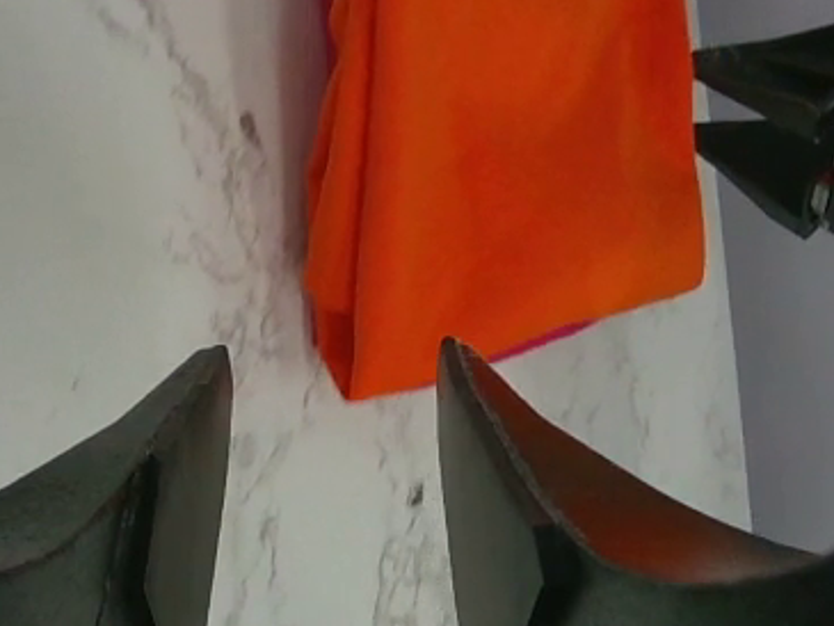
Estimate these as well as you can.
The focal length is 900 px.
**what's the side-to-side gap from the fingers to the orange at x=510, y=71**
Right: 6 cm.

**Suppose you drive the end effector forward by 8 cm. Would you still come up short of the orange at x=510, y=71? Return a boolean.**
True

